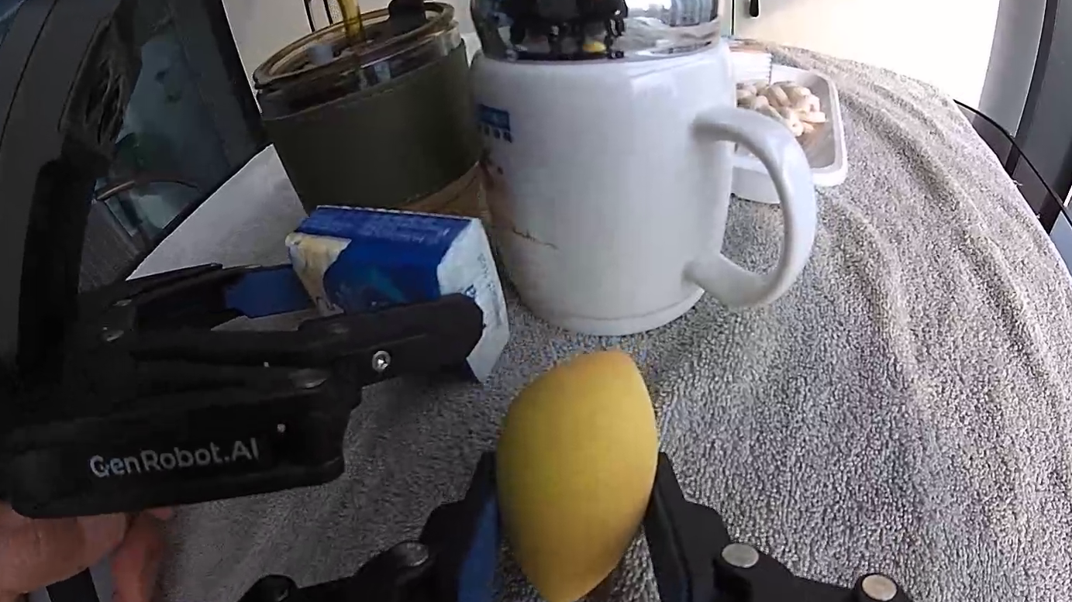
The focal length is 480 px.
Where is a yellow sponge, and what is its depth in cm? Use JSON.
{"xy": [577, 476], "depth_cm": 9.3}
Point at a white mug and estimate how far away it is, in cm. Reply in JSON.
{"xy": [610, 173], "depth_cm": 12.2}
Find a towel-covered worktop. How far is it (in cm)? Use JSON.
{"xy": [959, 390], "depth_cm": 13.8}
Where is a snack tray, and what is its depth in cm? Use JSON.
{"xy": [819, 119], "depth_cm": 22.4}
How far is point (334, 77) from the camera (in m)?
0.125
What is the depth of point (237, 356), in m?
0.086
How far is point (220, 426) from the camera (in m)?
0.069
